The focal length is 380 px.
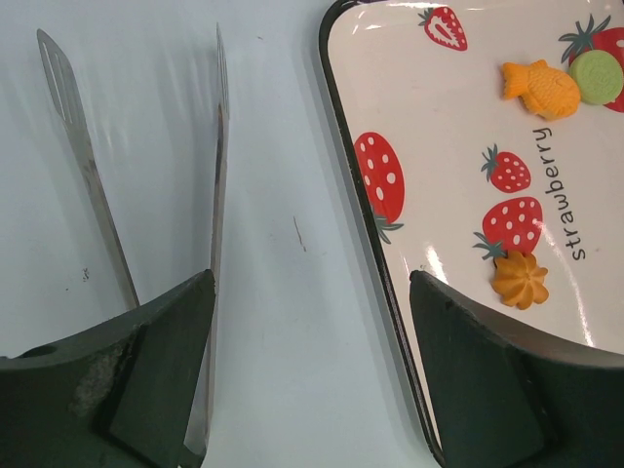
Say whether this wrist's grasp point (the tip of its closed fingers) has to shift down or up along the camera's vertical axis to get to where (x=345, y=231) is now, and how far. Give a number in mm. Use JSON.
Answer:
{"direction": "up", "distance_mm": 21}

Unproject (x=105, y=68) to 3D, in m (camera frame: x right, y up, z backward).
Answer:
(-0.141, 0.113, -0.254)

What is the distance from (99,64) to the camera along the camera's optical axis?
254mm

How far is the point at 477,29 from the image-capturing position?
29.8 centimetres

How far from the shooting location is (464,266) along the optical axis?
0.28 meters

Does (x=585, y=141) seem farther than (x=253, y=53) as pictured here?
Yes

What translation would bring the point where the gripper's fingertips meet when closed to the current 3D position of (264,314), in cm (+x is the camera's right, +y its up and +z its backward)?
(-3.2, -3.4, -10.5)

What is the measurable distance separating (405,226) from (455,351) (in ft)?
0.58

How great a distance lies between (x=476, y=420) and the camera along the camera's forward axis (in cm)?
8.9

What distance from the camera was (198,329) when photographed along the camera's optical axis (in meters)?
0.13

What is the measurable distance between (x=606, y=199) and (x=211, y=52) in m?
0.32

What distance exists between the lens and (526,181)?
292mm

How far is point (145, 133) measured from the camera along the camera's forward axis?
254mm

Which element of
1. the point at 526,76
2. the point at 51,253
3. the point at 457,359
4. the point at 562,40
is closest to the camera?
the point at 457,359

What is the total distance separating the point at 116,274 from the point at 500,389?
233 mm

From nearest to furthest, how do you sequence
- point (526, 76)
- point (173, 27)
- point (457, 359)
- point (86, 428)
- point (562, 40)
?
point (86, 428) < point (457, 359) < point (173, 27) < point (526, 76) < point (562, 40)

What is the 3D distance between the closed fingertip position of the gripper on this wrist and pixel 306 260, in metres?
0.11

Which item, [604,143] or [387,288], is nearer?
[387,288]

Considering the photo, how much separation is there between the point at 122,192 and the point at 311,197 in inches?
4.92

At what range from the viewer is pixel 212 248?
253mm

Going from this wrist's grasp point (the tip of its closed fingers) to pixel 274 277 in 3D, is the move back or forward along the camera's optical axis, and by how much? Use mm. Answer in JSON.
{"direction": "forward", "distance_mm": 108}

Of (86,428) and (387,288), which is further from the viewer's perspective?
(387,288)

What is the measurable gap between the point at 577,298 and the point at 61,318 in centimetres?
36.2

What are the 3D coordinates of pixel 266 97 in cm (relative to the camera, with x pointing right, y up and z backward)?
(-3.5, 9.9, -26.9)

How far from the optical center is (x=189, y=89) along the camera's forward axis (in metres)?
0.26

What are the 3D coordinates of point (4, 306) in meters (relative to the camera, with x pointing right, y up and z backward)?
(-0.190, -0.043, -0.231)

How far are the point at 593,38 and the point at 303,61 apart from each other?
0.24m
